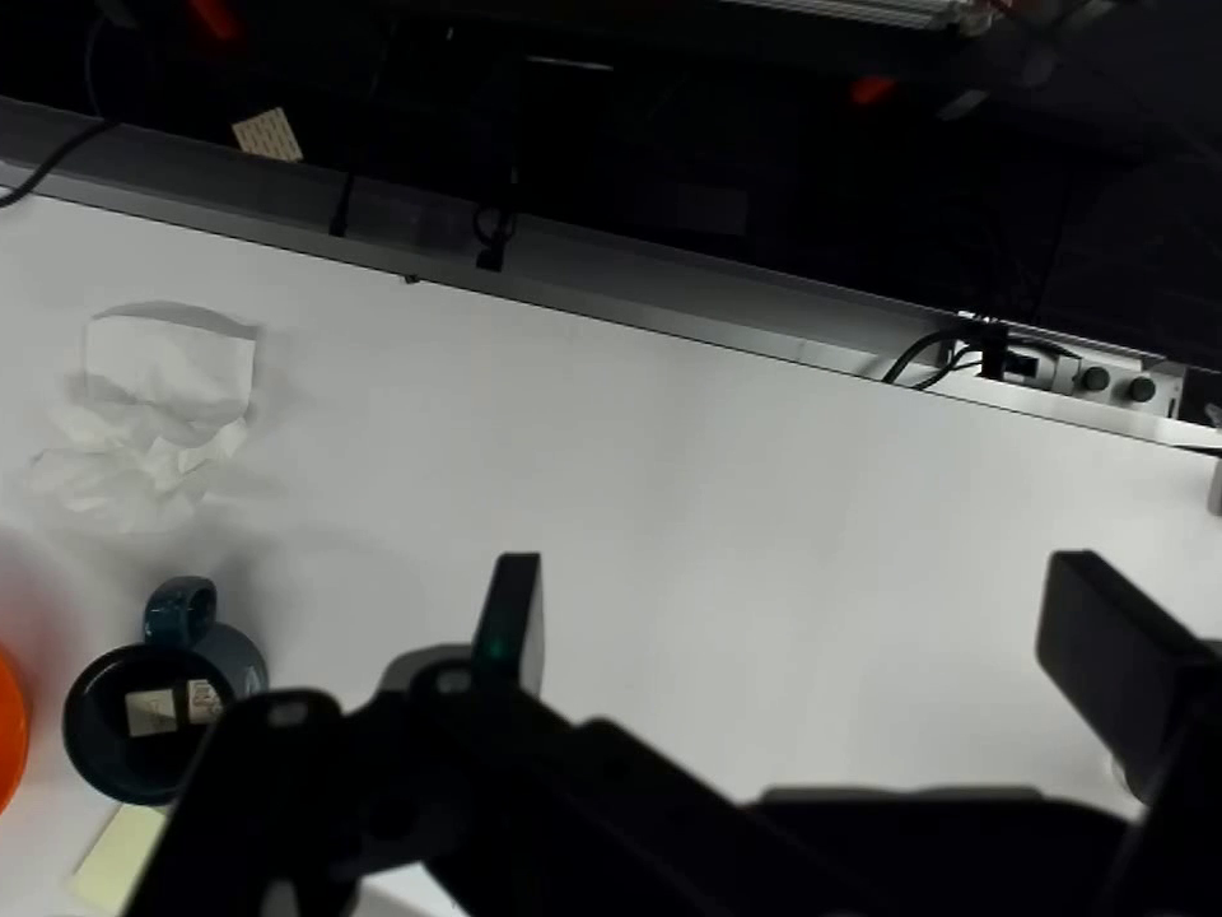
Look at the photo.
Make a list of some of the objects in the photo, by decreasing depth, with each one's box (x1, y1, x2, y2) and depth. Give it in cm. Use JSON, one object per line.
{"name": "yellow sponge", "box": [70, 805, 165, 917], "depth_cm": 66.4}
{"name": "crumpled white tissue", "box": [25, 315, 256, 532], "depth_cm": 65.0}
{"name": "dark teal mug", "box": [62, 577, 267, 805], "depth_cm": 57.5}

